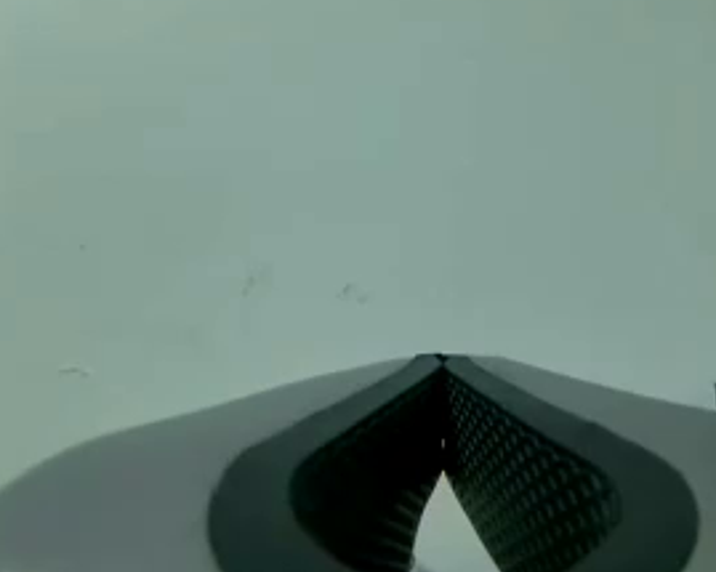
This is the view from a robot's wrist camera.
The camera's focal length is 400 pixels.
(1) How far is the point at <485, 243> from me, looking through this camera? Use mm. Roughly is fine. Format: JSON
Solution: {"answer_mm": 292}
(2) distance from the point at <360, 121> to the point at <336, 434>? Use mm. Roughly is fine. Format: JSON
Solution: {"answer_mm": 292}
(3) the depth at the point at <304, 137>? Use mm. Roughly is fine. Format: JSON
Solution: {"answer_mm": 321}
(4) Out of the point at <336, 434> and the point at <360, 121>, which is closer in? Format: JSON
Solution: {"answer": "point at <336, 434>"}
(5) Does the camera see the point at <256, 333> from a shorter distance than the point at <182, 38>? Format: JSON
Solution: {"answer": true}
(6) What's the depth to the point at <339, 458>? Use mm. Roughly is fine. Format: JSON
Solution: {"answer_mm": 81}
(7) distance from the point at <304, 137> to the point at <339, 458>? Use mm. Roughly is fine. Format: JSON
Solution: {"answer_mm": 288}
